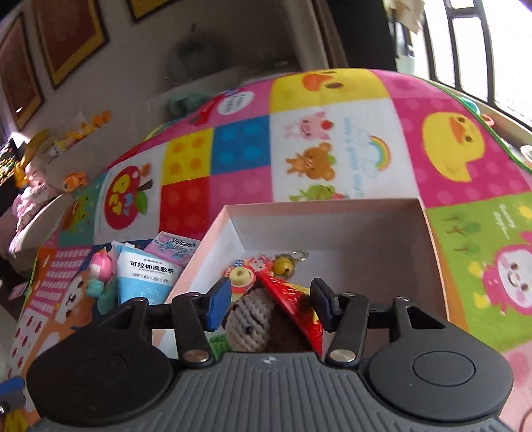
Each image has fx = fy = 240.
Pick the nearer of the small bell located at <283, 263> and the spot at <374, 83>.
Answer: small bell located at <283, 263>
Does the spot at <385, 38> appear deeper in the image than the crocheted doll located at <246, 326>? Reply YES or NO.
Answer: YES
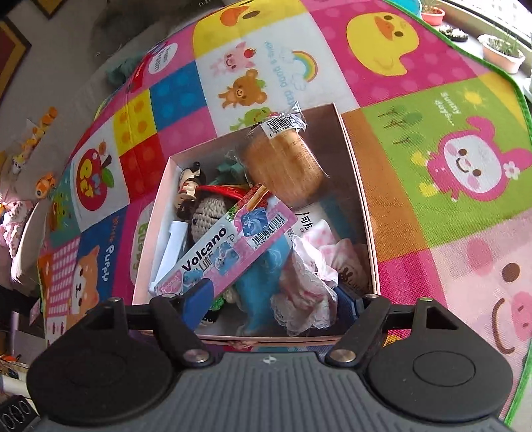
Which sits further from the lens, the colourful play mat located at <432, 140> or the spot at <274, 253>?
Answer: colourful play mat located at <432, 140>
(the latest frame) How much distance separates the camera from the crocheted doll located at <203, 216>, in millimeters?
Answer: 201
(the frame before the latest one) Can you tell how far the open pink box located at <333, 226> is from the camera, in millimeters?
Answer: 237
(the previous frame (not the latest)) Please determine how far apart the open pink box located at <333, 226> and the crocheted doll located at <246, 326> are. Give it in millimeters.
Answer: 144
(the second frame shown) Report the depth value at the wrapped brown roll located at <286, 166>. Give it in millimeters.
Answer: 191
